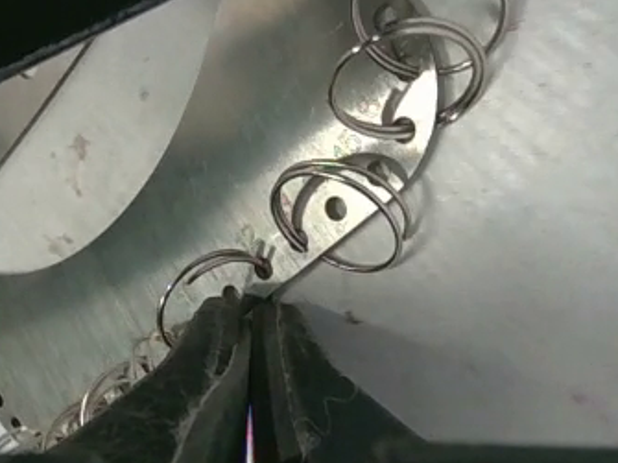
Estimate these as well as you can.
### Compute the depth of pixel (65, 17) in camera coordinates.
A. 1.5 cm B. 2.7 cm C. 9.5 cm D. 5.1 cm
C. 9.5 cm

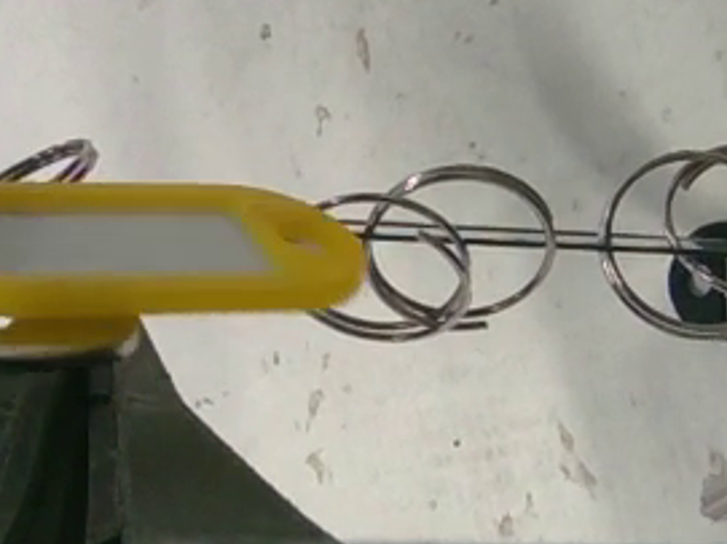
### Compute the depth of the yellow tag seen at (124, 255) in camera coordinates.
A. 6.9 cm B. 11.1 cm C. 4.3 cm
B. 11.1 cm

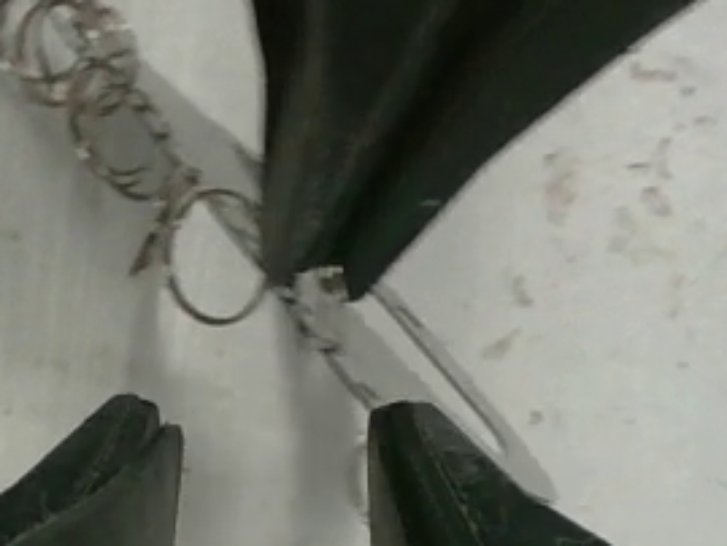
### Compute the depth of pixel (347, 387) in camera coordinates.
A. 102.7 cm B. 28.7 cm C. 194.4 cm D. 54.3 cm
B. 28.7 cm

